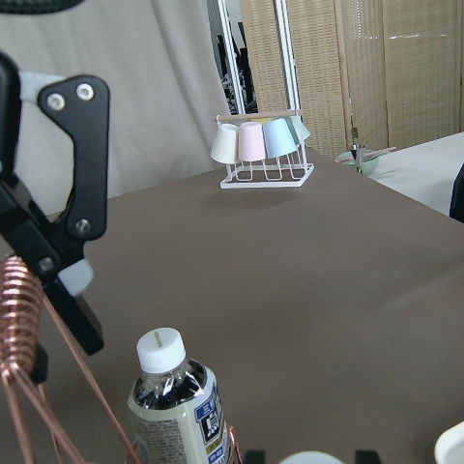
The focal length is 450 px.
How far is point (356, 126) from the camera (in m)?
1.918
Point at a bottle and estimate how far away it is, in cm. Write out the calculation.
Location: (172, 403)
Opposite edges: (129, 410), (218, 390)
Apparent span = √((218 - 129)² + (410 - 390)²) = 91 px
Physical span ≈ 6.1 cm
Distance = focal length · physical span / apparent span = 450 · 6.1 / 91 = 30.2 cm
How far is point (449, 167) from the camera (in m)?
1.325
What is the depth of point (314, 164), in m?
1.243
